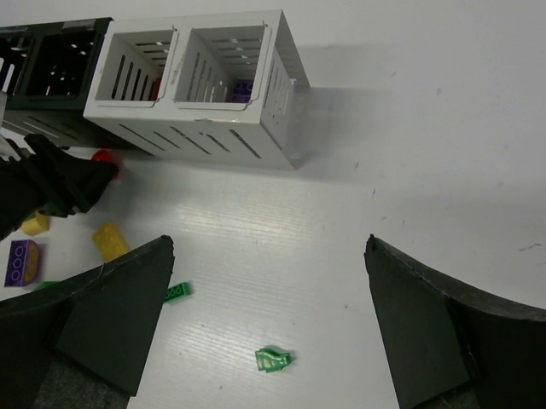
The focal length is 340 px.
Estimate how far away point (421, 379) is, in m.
0.09
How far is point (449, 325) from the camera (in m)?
0.07
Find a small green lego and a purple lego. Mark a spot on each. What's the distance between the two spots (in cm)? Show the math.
Small green lego: pixel (271, 361), depth ≈ 33.8 cm
Purple lego: pixel (23, 259), depth ≈ 45.2 cm
Offset across the image ≈ 35.2 cm
Depth offset = 45.2 - 33.8 = 11.4 cm
Total distance = √(offset across the image² + depth offset²) = √(35.2² + 11.4²) = 37.0 cm
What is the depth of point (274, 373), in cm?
35.0
